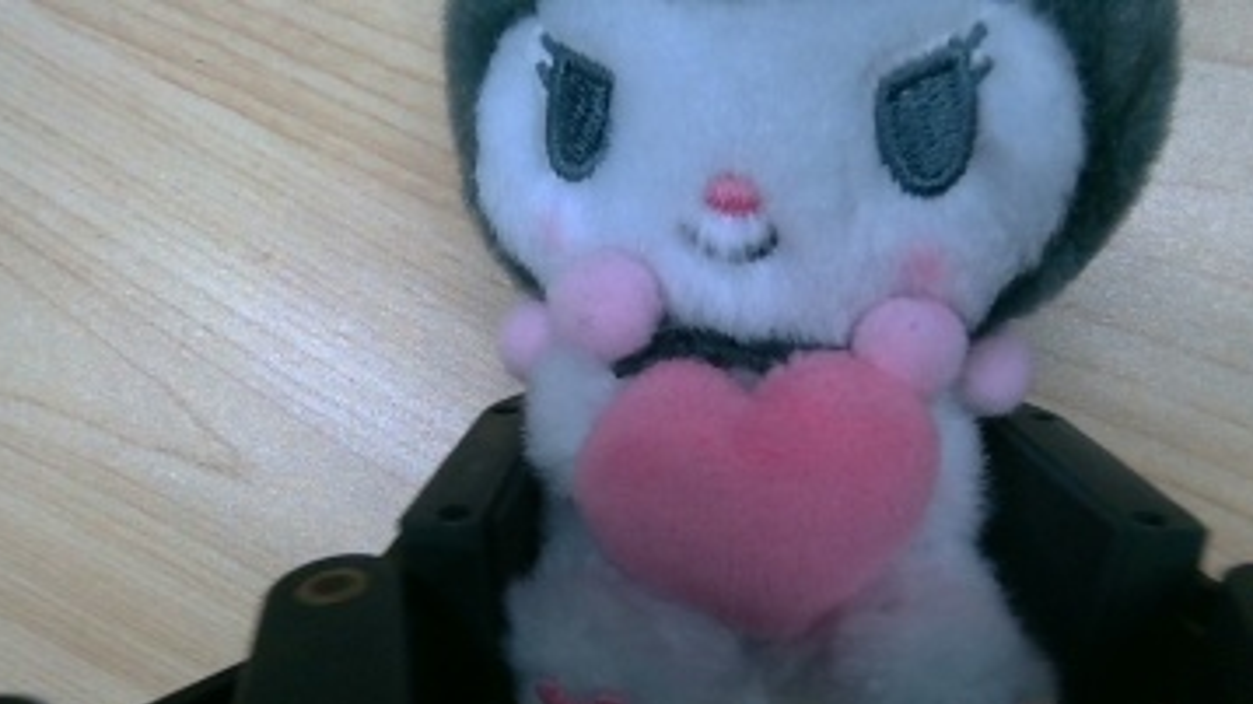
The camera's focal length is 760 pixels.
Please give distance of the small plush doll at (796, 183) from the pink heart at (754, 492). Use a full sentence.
The segment joining the small plush doll at (796, 183) and the pink heart at (754, 492) has a length of 2.4 centimeters.

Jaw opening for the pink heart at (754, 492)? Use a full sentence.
The pink heart at (754, 492) is roughly 2.5 centimeters across.

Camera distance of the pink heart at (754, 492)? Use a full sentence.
The distance from the camera to the pink heart at (754, 492) is 5.8 centimeters.

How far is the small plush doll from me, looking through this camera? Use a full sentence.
The distance between the lens and the small plush doll is 5.9 centimeters.

